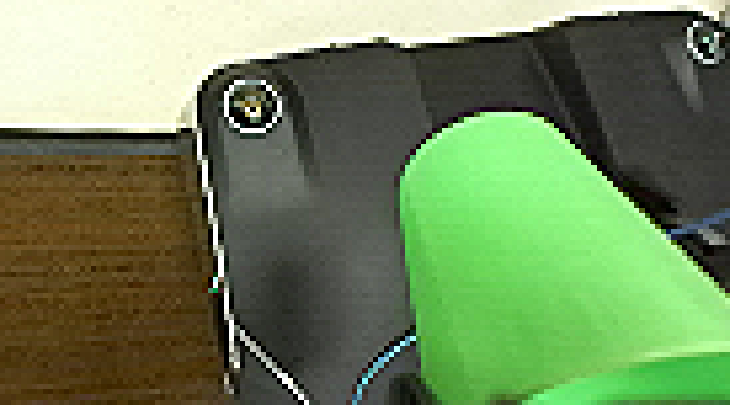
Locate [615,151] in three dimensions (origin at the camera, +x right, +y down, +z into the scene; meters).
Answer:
(0.271, -0.055, 0.534)

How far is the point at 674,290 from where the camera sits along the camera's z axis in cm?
11.6

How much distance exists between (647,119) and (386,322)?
1.248ft

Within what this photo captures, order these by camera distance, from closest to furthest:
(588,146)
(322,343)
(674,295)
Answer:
(674,295), (322,343), (588,146)

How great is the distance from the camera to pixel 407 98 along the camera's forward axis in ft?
1.603

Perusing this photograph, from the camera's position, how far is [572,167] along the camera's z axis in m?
0.147

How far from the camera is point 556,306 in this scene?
11.8cm

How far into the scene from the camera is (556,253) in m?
0.128

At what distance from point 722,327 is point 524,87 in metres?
0.510

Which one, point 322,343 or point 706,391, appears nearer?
point 706,391

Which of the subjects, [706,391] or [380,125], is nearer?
[706,391]

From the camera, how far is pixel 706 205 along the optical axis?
0.544 m

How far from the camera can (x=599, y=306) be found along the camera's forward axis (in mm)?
114

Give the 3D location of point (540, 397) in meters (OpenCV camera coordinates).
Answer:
(0.039, 0.043, 0.110)

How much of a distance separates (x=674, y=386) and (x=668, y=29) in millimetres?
585

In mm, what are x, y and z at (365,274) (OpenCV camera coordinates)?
(0, 64, 434)

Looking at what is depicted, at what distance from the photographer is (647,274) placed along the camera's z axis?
119 millimetres

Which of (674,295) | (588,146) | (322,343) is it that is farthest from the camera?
(588,146)

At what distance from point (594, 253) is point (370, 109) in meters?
0.371

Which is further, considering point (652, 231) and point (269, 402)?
point (269, 402)

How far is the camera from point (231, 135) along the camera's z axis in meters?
0.438

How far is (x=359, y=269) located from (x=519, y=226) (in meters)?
0.308
